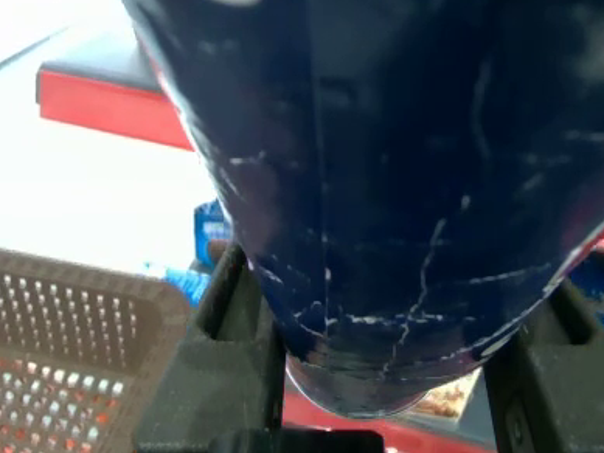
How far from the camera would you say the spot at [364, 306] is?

It's roughly 6.2 centimeters from the lens.

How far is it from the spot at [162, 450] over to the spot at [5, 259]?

I'd say 31.6 centimeters.

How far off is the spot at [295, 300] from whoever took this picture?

About 6.7 centimeters.

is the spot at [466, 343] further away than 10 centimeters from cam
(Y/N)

N

